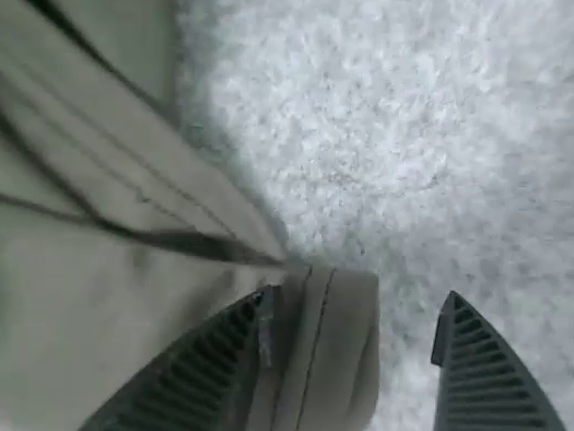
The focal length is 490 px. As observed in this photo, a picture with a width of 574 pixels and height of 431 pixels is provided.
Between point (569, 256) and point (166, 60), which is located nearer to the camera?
point (166, 60)

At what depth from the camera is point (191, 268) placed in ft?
0.45

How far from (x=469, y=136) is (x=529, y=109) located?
0.02m

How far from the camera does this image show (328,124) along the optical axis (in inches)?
5.33

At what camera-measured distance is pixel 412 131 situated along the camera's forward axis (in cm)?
13.5

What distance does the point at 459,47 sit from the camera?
0.423 feet

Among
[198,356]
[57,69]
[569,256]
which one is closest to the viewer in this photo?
[198,356]

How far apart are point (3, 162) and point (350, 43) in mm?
94

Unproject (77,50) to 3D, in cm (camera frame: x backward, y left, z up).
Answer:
(-12.2, 5.0, 3.9)

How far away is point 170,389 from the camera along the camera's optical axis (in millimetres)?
92

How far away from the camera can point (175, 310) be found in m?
0.14

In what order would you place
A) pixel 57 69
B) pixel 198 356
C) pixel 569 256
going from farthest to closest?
pixel 569 256 > pixel 57 69 > pixel 198 356

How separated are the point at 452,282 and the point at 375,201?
3.6cm

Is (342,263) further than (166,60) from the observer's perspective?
Yes

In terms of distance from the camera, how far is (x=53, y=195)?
0.13m

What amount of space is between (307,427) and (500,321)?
6.8cm

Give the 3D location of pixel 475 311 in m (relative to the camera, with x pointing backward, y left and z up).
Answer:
(-0.113, -0.044, -0.022)

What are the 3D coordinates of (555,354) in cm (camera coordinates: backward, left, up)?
(-15.5, -8.8, -4.5)

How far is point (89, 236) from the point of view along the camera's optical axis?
13.6 cm

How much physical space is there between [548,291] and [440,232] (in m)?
0.04

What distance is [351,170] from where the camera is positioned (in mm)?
139

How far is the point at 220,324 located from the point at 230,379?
16mm
